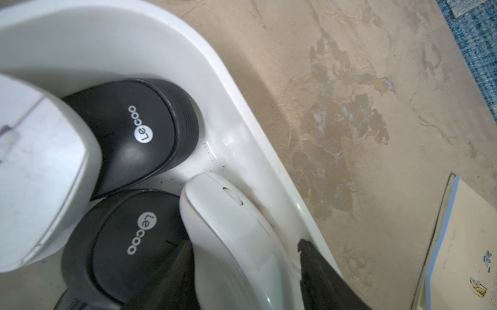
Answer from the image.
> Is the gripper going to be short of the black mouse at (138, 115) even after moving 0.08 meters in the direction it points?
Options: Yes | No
No
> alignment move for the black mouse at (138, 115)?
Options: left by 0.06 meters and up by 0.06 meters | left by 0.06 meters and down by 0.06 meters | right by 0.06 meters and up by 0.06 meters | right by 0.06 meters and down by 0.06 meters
left by 0.06 meters and up by 0.06 meters
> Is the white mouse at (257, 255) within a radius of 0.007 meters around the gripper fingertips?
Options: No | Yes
No
